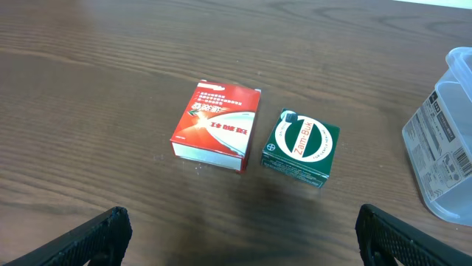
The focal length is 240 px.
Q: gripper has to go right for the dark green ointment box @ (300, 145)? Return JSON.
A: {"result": true}
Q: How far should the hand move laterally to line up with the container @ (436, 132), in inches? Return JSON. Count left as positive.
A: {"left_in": -6.8}
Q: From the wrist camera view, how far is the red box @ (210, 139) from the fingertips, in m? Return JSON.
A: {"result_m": 0.133}
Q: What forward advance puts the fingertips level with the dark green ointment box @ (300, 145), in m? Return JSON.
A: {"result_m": 0.128}
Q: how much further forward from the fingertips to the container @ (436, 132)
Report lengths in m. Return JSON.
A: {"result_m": 0.113}
